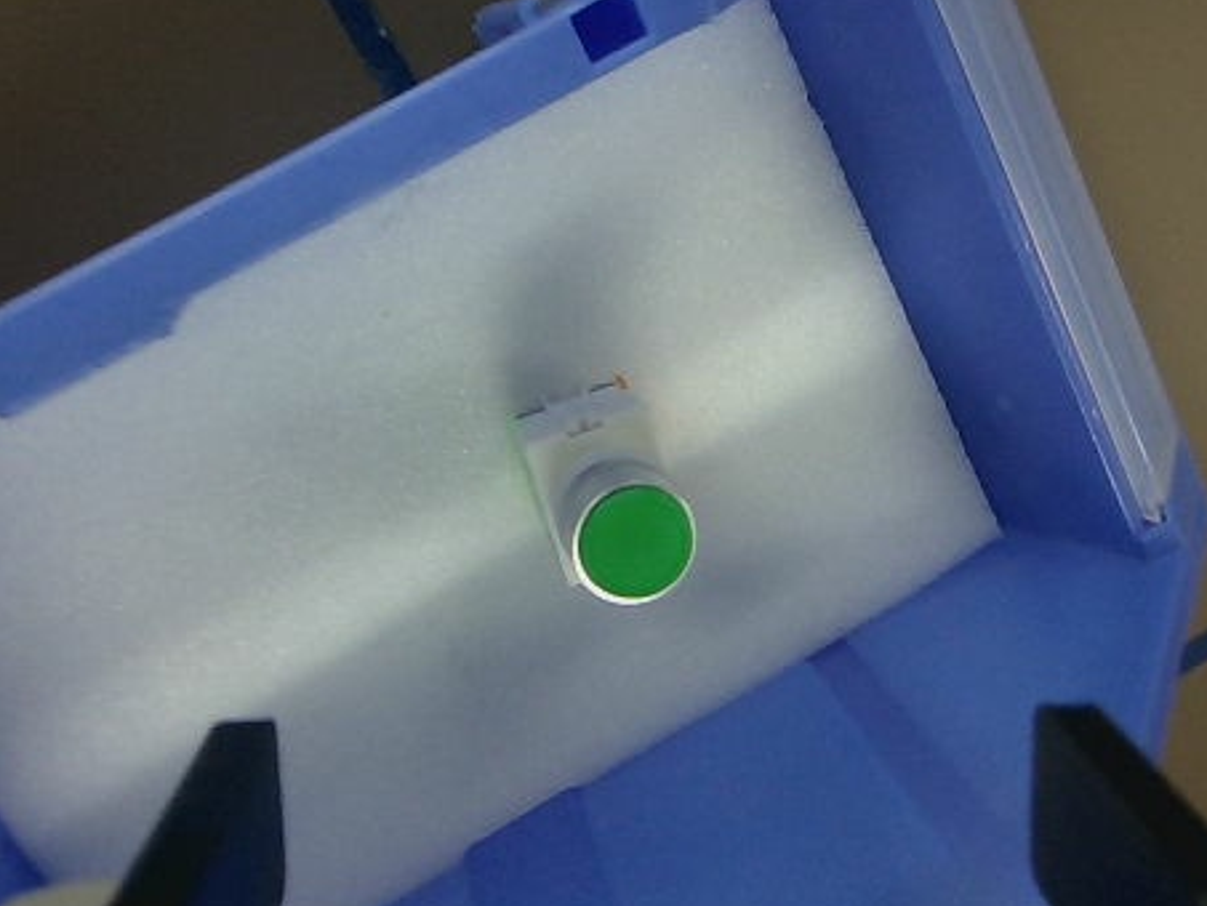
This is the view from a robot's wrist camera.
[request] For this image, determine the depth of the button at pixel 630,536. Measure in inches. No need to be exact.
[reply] 12 in
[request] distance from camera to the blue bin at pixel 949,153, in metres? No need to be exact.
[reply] 0.28 m
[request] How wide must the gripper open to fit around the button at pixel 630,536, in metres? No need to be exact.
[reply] 0.03 m
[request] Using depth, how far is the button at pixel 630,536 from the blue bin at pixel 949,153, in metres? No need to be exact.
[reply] 0.12 m
